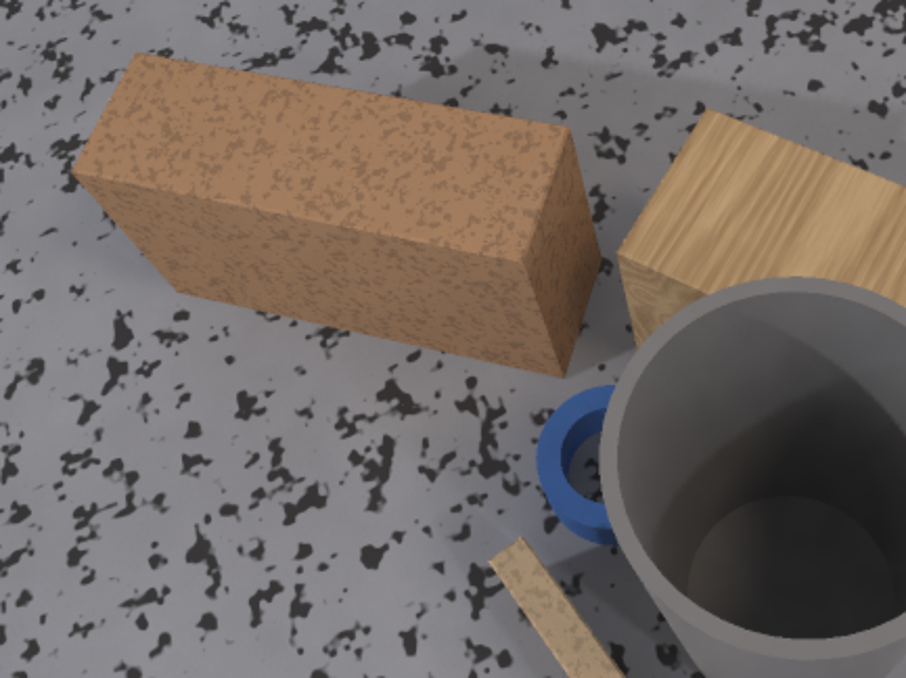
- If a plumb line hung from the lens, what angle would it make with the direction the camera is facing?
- 28 deg
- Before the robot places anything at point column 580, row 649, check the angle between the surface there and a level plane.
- 0 deg
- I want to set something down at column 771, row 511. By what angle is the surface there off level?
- 0 deg
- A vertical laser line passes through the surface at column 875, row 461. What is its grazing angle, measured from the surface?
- 4 deg
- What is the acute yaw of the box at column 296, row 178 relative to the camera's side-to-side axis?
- 19 deg
